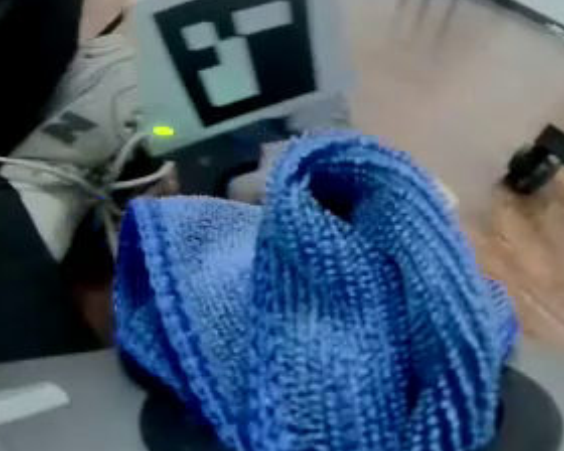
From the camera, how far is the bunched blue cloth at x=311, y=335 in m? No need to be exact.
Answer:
0.06 m.
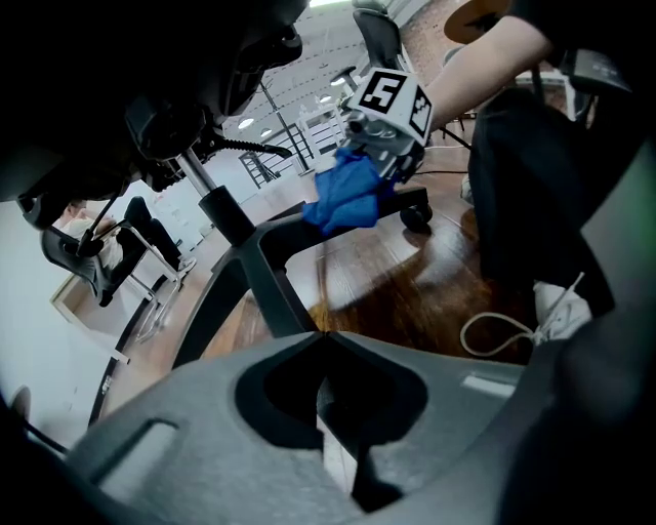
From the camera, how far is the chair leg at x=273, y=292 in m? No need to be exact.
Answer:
0.15 m.
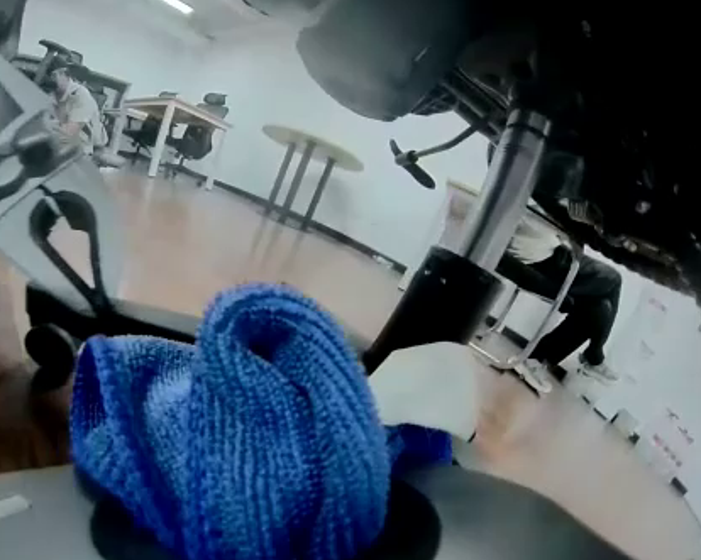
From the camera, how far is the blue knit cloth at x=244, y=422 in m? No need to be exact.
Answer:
0.05 m.
